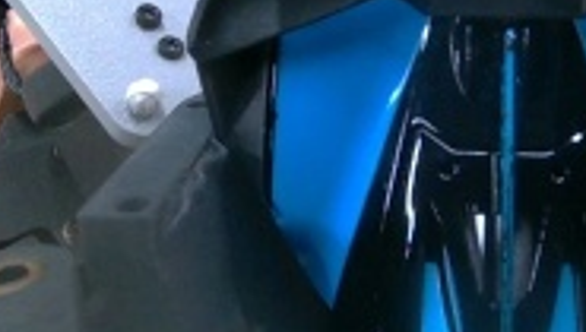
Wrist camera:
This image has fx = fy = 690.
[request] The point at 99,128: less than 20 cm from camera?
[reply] yes
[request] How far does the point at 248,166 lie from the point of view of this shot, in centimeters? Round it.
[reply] about 7 cm
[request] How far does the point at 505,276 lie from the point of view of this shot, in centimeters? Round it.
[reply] about 8 cm
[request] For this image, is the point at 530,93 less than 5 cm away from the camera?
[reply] no
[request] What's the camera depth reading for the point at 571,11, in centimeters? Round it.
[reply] about 6 cm
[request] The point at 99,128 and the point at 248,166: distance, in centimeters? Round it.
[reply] about 7 cm
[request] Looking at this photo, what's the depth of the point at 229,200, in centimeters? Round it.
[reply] about 7 cm
